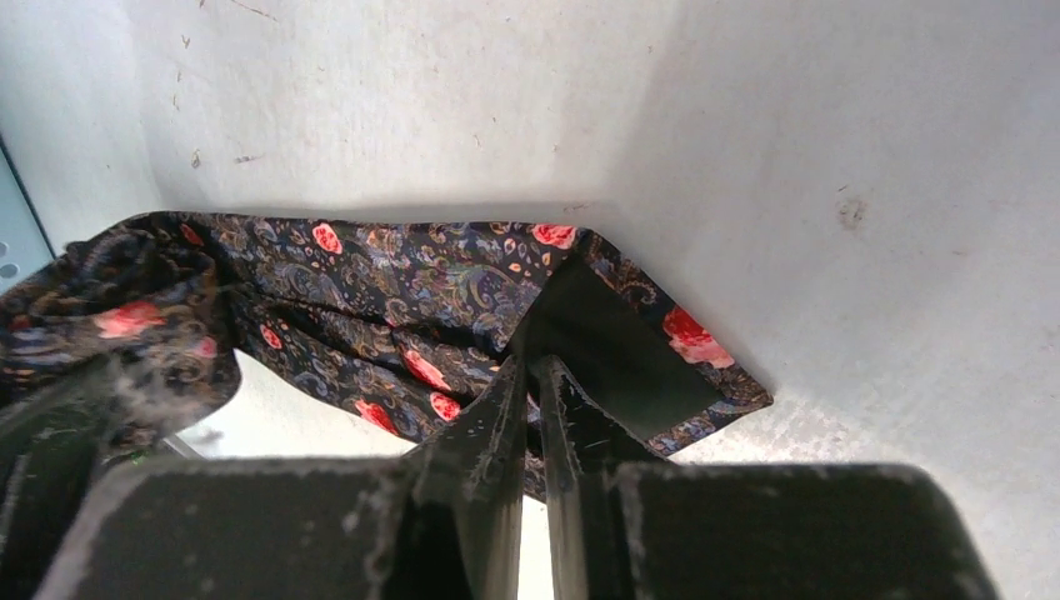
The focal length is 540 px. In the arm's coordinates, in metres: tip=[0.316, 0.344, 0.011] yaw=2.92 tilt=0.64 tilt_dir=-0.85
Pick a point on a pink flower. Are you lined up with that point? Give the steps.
Pink flower: pixel (694, 344)
Spot straight below the gripper: (531, 365)
Error right in the picture ≈ 0.042 m
Error up in the picture ≈ 0.020 m
Picture right, in the arm's axes = (cos(yaw), sin(yaw)) = (cos(2.92), sin(2.92)) = (-0.976, 0.220)
Picture up, in the arm's axes = (-sin(yaw), cos(yaw)) = (-0.220, -0.976)
Move = error right · picture right + error up · picture up = 0.042 · (-0.976, 0.220) + 0.020 · (-0.220, -0.976) = (-0.045, -0.010) m
Goal = tip + move = (0.316, 0.344) + (-0.045, -0.010) = (0.271, 0.334) m
Distance to move = √((-0.045)² + (-0.010)²) = 0.046 m
Lined up (within 0.02 m)? 0.046 ≥ 0.02, so no
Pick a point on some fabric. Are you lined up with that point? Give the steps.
Fabric: pixel (376, 309)
Spot straight below the gripper: (531, 365)
Error right in the picture ≈ -0.056 m
Error up in the picture ≈ 0.003 m
Picture right, in the arm's axes = (cos(yaw), sin(yaw)) = (cos(2.92), sin(2.92)) = (-0.976, 0.220)
Picture up, in the arm's axes = (-sin(yaw), cos(yaw)) = (-0.220, -0.976)
Move = error right · picture right + error up · picture up = -0.056 · (-0.976, 0.220) + 0.003 · (-0.220, -0.976) = (0.054, -0.015) m
Goal = tip + move = (0.316, 0.344) + (0.054, -0.015) = (0.370, 0.329) m
Distance to move = √(0.054² + (-0.015)²) = 0.056 m
Lined up (within 0.02 m)? 0.056 ≥ 0.02, so no
